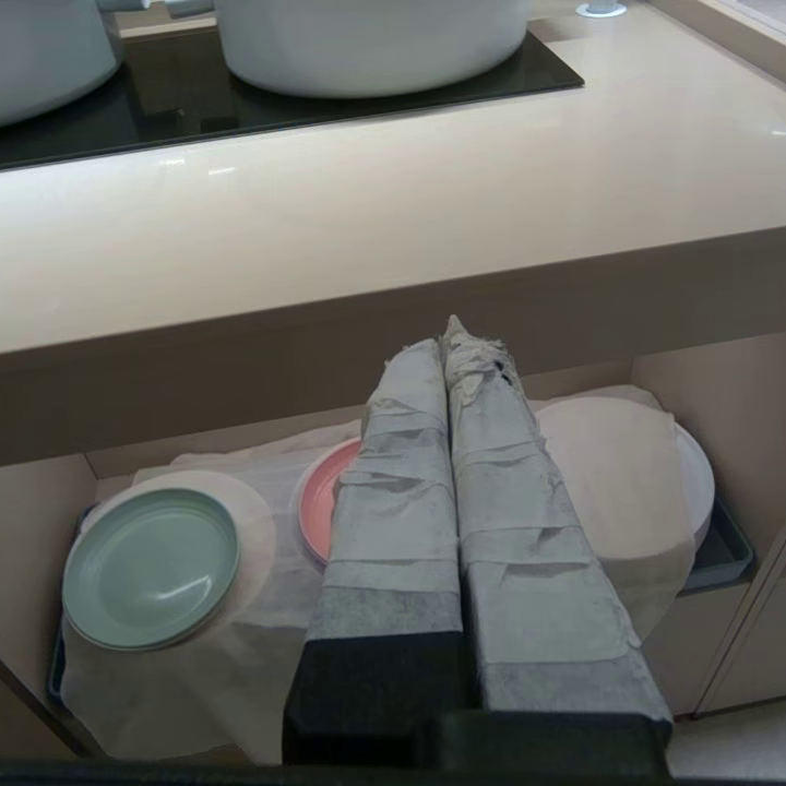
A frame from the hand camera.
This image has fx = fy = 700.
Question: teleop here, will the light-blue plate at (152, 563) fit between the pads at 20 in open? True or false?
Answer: true

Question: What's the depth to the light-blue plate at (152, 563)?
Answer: 77.1 cm

